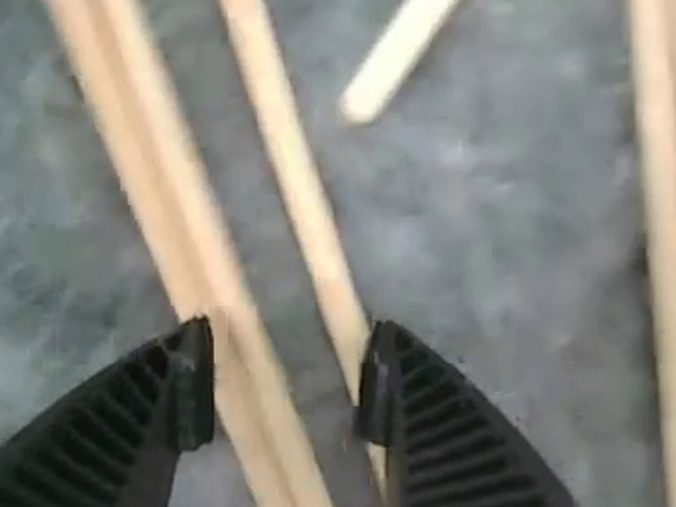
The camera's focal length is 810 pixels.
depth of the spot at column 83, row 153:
0.114 m
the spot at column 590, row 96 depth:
0.120 m
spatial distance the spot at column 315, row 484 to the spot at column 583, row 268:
0.054 m
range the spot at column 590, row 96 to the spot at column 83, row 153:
0.074 m
